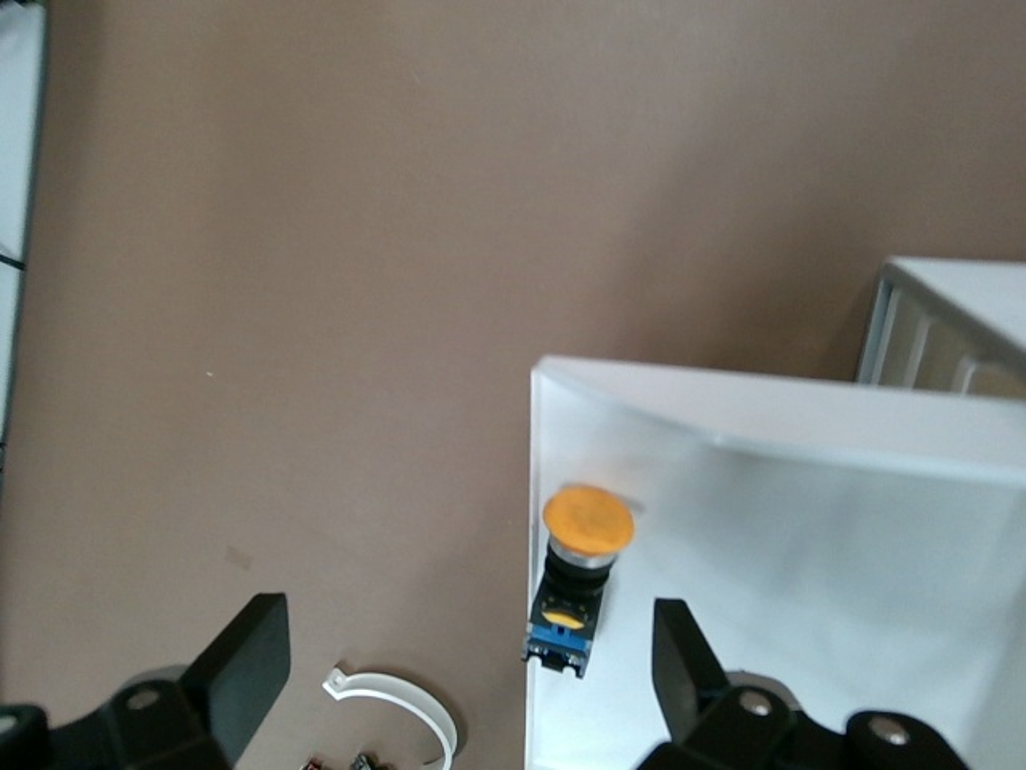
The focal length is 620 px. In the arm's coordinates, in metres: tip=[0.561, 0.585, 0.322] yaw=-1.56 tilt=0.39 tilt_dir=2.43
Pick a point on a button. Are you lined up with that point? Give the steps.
Button: at (577, 575)
Where the gripper would land: (556, 431)
Offset right in the image ~ 0.013 m
Offset up in the image ~ -0.059 m
Image right, in the arm's axes = (cos(yaw), sin(yaw)) = (cos(-1.56), sin(-1.56)) = (0.011, -1.000)
Image up, in the arm's axes = (-sin(yaw), cos(yaw)) = (1.000, 0.011)
Move = offset right * image right + offset up * image up = 0.013 * (0.011, -1.000) + (-0.059) * (1.000, 0.011) = (-0.059, -0.014) m
New position = tip + move = (0.561, 0.585) + (-0.059, -0.014) = (0.502, 0.571) m
Distance to move = sqrt((-0.059)**2 + (-0.014)**2) = 0.061 m
Lined up (within 0.02 m)? 0.061 >= 0.02, so no
